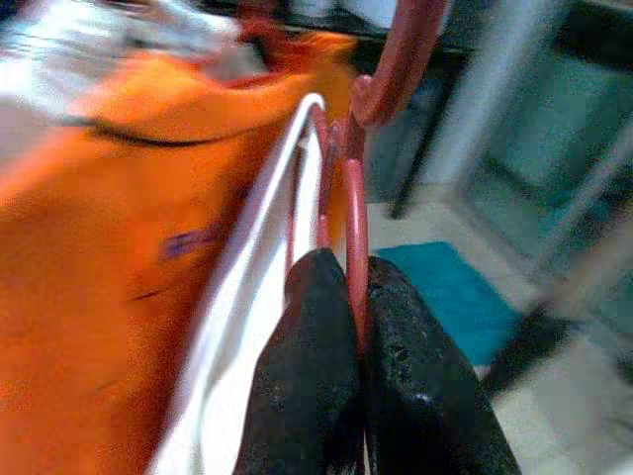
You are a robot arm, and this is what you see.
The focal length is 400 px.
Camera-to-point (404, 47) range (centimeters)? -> approximately 6.3 centimetres
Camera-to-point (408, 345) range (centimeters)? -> approximately 6.2 centimetres
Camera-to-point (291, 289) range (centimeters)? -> approximately 7.9 centimetres
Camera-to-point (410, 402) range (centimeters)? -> approximately 5.7 centimetres
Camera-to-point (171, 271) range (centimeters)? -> approximately 19.0 centimetres
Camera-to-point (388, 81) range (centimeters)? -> approximately 6.7 centimetres
